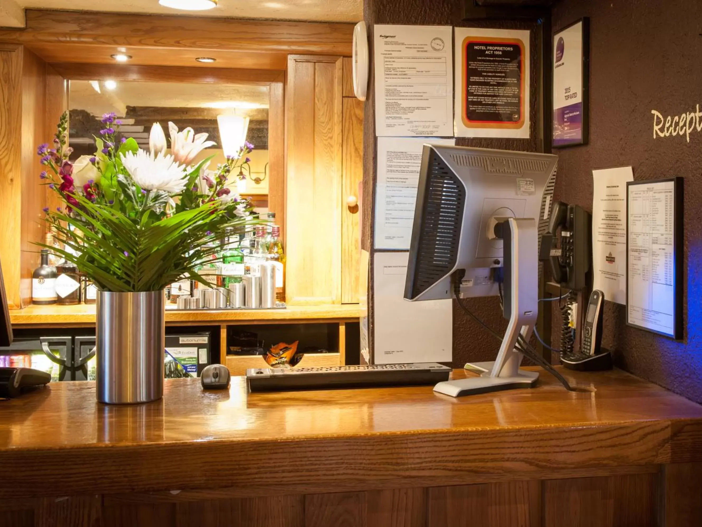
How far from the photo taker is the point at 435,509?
1.45 meters

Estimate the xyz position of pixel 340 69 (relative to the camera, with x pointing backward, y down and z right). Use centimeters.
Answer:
(-362, -97, -5)

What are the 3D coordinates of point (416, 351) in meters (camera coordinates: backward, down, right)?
(-2.40, 0.29, 0.22)

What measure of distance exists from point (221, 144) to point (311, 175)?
24.8 inches

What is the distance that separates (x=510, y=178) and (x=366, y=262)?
866 mm

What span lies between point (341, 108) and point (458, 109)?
4.47 feet

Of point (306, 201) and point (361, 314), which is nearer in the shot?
point (361, 314)

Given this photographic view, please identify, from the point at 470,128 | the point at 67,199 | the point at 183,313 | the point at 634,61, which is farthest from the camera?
the point at 183,313

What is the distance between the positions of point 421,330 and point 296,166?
1497 millimetres

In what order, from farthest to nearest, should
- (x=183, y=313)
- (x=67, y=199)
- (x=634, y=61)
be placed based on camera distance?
(x=183, y=313), (x=634, y=61), (x=67, y=199)

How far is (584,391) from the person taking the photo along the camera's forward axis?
66.8 inches

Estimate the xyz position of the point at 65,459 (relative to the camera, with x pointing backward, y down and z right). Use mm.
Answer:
(-1275, 343, -501)

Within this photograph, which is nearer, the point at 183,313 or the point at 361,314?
the point at 361,314

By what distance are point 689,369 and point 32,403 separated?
148 cm

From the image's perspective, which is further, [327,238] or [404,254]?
[327,238]

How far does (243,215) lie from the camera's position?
1637 millimetres

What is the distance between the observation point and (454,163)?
1.67m

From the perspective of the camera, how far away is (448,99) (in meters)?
2.35

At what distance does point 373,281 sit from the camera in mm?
2384

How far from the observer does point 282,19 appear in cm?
351

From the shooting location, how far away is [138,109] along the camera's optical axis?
390 centimetres

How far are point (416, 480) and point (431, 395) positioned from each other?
295 millimetres

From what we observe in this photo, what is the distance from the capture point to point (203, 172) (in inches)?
65.0
